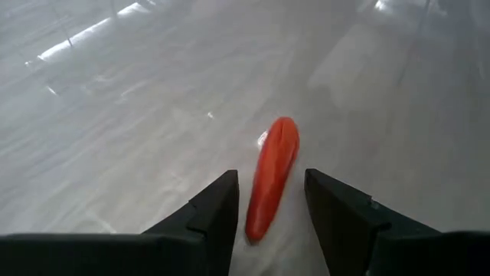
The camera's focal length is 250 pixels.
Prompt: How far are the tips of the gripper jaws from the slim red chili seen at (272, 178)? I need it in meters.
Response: 0.004 meters.

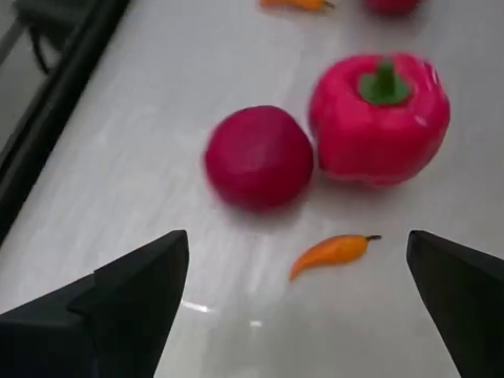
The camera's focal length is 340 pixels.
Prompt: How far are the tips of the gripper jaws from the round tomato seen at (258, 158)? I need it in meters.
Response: 0.082 meters.

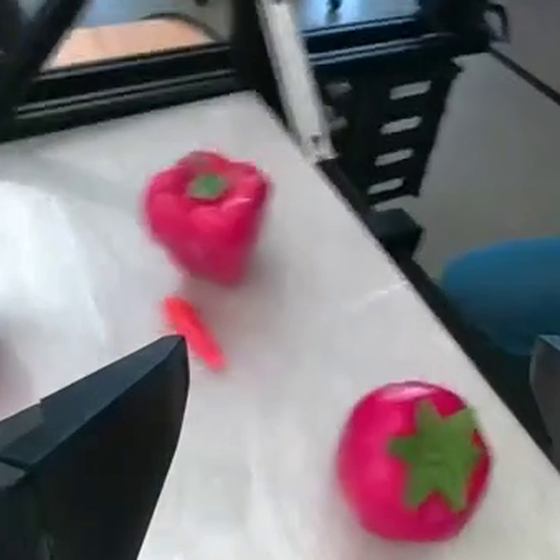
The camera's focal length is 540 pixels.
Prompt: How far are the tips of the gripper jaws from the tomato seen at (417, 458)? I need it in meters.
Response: 0.110 meters.

